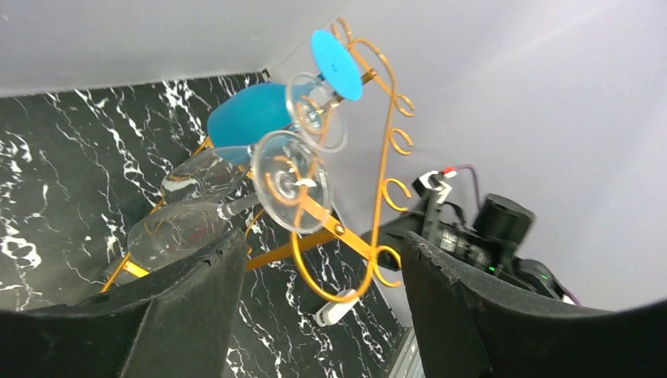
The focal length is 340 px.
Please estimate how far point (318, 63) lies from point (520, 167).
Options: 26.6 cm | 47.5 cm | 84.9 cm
47.5 cm
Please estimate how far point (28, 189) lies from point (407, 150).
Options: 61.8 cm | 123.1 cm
61.8 cm
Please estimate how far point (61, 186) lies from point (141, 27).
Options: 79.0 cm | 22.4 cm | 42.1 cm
22.4 cm
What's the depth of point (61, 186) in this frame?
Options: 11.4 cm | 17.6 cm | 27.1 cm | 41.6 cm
41.6 cm
